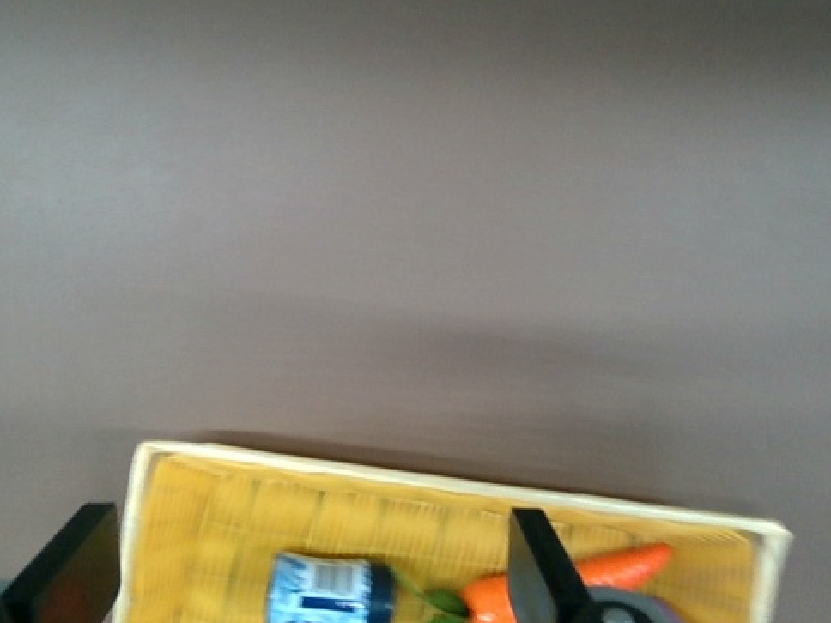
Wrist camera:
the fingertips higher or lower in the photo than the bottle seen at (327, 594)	Higher.
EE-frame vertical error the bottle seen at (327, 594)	Down by 162 mm.
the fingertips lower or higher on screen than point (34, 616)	Higher.
